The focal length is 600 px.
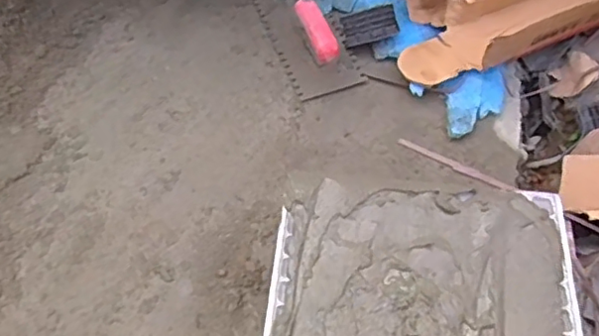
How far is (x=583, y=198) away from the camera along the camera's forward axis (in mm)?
782

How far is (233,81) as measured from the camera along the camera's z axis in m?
0.901

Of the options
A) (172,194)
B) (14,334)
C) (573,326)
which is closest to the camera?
(573,326)

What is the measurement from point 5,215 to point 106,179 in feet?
0.452

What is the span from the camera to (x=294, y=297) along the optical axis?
589mm

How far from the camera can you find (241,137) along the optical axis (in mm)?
851

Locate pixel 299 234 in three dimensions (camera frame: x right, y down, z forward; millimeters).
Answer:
(-1, 69, 629)

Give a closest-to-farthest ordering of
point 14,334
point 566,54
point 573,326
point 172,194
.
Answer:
point 573,326, point 14,334, point 172,194, point 566,54

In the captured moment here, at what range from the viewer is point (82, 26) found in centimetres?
98.4

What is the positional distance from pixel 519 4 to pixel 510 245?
474 mm

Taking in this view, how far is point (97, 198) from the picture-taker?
2.649 feet

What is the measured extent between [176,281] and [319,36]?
387 millimetres

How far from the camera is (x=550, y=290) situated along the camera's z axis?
0.590 m

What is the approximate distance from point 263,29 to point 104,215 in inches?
15.22

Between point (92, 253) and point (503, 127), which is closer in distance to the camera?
point (92, 253)

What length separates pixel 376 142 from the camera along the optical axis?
0.846 metres

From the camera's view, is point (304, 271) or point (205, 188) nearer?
point (304, 271)

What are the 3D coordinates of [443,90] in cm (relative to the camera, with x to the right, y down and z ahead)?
(20.9, -11.2, 87.8)

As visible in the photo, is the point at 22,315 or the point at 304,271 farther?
the point at 22,315

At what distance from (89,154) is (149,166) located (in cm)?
9.1

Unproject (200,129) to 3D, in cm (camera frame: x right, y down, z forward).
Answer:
(-14.1, -5.5, 85.8)

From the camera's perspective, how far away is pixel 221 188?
808 mm

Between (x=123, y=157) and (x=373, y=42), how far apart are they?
0.413m
